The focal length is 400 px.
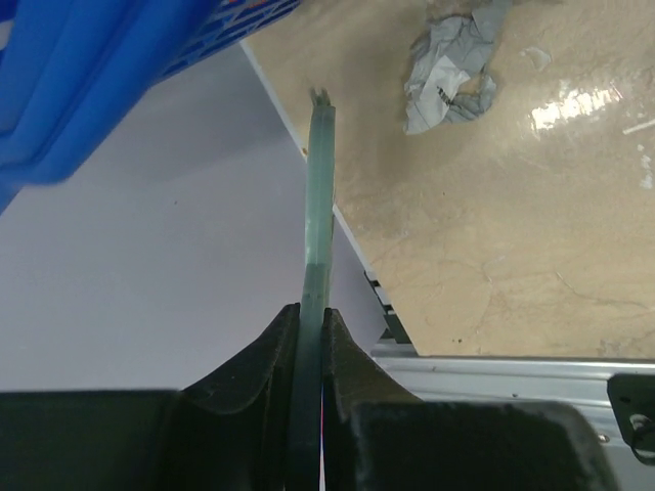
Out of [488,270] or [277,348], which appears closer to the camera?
[277,348]

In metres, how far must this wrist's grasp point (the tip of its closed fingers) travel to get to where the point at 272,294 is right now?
0.166

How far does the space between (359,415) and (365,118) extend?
25.6 cm

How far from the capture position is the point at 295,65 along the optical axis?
0.276 metres

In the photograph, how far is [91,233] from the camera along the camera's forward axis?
22.2 centimetres

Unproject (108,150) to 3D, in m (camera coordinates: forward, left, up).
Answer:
(0.232, 0.132, 0.057)

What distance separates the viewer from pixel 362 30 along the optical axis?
9.40 inches

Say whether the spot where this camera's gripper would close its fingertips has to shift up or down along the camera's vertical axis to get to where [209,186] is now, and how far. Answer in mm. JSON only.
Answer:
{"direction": "up", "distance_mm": 68}

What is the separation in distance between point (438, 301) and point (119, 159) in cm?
25.4

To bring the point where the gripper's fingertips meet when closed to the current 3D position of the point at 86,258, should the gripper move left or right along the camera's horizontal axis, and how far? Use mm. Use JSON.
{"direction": "left", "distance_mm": 129}

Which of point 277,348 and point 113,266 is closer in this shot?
point 277,348

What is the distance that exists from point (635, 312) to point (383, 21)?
238mm

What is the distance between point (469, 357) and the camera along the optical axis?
34.9 centimetres

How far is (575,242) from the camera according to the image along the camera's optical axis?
0.807 ft

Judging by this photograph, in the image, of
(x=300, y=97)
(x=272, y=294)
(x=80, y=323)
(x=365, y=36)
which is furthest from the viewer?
(x=272, y=294)

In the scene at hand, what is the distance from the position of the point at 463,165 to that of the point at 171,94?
0.195 meters

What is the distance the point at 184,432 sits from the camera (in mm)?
41

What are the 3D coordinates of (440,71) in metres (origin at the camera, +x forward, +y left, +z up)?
(0.227, -0.061, 0.102)

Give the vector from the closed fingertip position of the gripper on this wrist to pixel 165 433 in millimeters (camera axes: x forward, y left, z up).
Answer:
(-112, 7, 8)

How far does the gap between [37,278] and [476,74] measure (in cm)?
25.8

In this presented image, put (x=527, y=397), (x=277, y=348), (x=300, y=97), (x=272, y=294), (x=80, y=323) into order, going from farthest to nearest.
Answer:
1. (x=527, y=397)
2. (x=272, y=294)
3. (x=300, y=97)
4. (x=80, y=323)
5. (x=277, y=348)

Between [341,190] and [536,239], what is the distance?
145mm

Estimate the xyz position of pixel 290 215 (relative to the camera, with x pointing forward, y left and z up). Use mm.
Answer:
(327, 36, 27)

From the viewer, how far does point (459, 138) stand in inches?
9.70

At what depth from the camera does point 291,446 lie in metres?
0.091

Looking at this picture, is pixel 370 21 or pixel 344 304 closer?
pixel 370 21

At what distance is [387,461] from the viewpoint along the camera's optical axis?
1.21 inches
